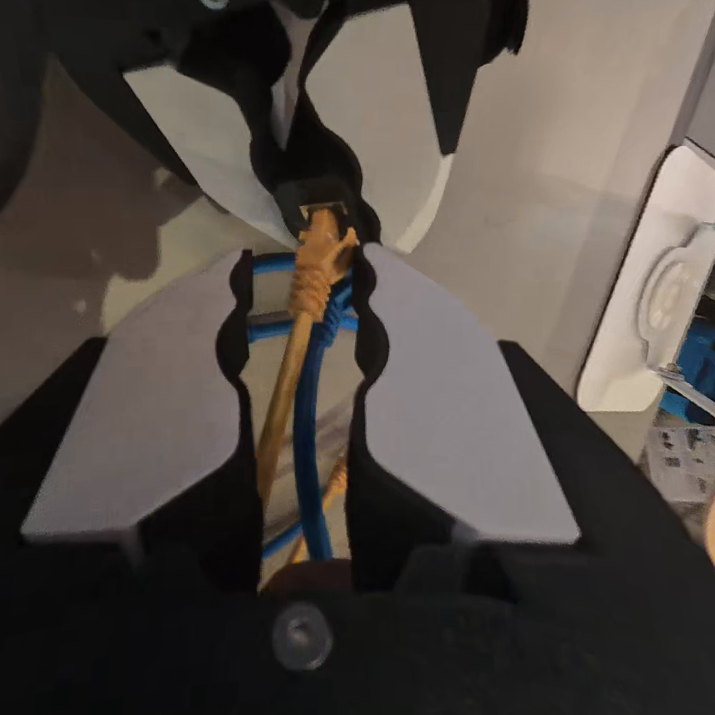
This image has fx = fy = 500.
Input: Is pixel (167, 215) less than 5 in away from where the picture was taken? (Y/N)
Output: N
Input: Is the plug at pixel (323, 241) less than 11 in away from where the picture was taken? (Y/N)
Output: Y
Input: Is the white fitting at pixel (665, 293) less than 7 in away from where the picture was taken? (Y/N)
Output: N
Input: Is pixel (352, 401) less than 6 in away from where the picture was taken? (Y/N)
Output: N
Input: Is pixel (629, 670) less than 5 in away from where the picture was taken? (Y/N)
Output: Y
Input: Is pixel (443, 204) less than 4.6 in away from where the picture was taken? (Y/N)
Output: N
